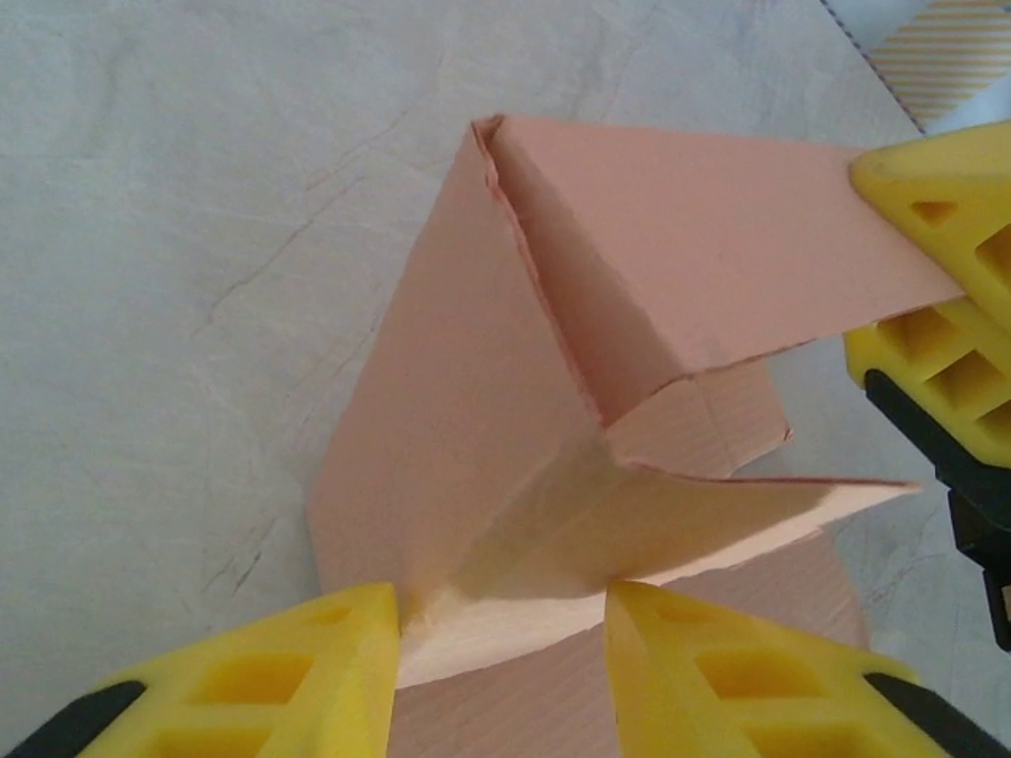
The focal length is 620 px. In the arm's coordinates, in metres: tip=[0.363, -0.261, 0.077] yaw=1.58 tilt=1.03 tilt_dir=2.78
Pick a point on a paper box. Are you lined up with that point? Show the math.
Paper box: at (476, 395)
Spot straight below the gripper: (501, 615)
Gap right in the image ≈ -0.019 m
Gap up in the image ≈ 0.022 m
Image right, in the arm's axes = (cos(yaw), sin(yaw)) = (cos(1.58), sin(1.58)) = (-0.009, 1.000)
Image up, in the arm's axes = (-sin(yaw), cos(yaw)) = (-1.000, -0.009)
Move = gap right × image right + gap up × image up = -0.019 × (-0.009, 1.000) + 0.022 × (-1.000, -0.009) = (-0.022, -0.019) m
Goal = tip + move = (0.363, -0.261) + (-0.022, -0.019) = (0.341, -0.280) m
Length of the move = √((-0.022)² + (-0.019)²) = 0.029 m
Lined up (within 0.02 m)? 0.029 ≥ 0.02, so no
